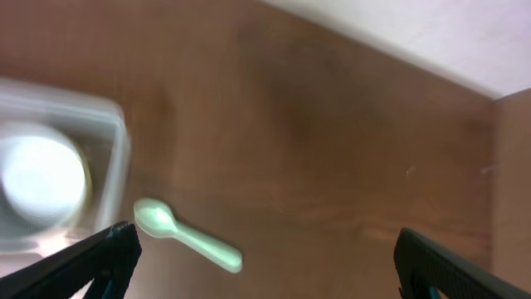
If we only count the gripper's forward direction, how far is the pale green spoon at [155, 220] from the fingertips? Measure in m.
around 0.206 m
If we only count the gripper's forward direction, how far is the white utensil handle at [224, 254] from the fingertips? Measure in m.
around 0.202 m
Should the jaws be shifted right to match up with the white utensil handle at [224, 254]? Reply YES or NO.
NO
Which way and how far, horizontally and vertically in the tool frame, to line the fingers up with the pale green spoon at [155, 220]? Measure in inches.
left by 5.6 in, then down by 6.3 in
